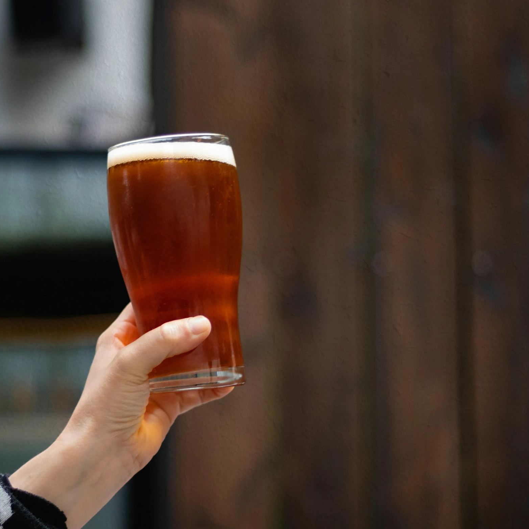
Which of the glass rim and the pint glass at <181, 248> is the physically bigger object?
The pint glass.

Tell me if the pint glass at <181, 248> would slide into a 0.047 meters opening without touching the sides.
No.

